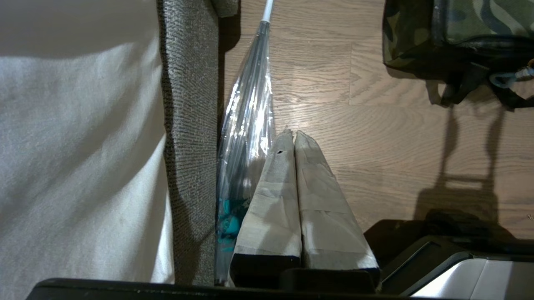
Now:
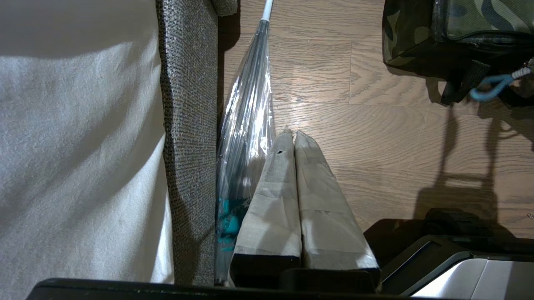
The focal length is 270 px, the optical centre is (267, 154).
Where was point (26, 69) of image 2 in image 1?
[29, 70]
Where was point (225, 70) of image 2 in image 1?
[226, 71]
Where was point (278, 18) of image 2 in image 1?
[278, 19]
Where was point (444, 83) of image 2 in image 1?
[443, 85]
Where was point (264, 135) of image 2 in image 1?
[265, 135]
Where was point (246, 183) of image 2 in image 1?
[246, 184]
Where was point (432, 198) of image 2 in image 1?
[432, 199]
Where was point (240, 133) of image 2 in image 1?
[240, 134]
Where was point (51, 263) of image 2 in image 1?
[52, 261]
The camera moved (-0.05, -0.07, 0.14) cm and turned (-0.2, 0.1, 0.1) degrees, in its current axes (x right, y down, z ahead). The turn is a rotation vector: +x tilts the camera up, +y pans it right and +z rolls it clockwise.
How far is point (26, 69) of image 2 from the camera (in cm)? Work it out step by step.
Same point in image 1: (29, 70)
Lens distortion: small
Corrected for the turn = (29, 70) rotated by (0.2, -0.1, -0.1) degrees = (28, 69)
Shift in x = 28 − 26 = 2 px, too small to triangulate
Depth by eye ≈ 10.8 cm
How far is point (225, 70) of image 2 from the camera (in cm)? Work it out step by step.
Same point in image 1: (226, 71)
Lens distortion: small
Corrected for the turn = (226, 71) rotated by (0.2, -0.1, -0.1) degrees = (225, 70)
Shift in x = 225 − 225 = 0 px, too small to triangulate
Depth by eye ≈ 56.4 cm
